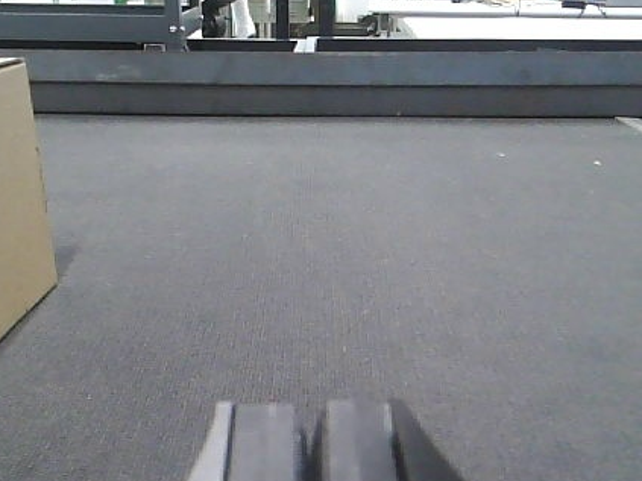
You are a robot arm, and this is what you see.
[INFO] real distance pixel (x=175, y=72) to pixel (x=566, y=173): 49.1 cm
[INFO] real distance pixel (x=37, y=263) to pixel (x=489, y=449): 29.9 cm
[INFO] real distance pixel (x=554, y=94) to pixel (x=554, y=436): 68.0 cm
